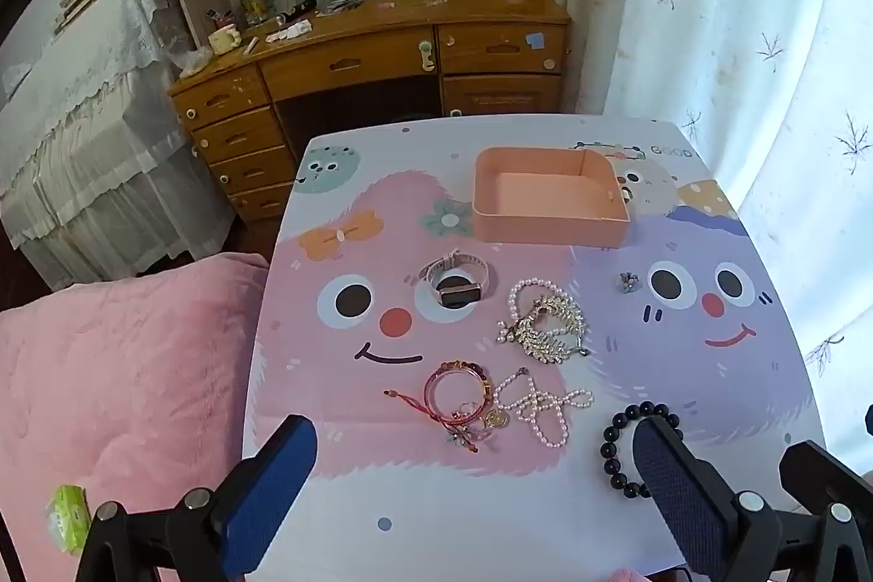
(1) I need the width of the watch. Round it. Write numbers in words.
Solution: Seven centimetres.
(2) In three-dimensional space, how far apart are the orange box seen at [562, 197] and the watch seen at [453, 297]? Round it. Write numbers in words.
Solution: Twenty-one centimetres.
(3) farther from camera: the watch or the orange box?
Solution: The orange box.
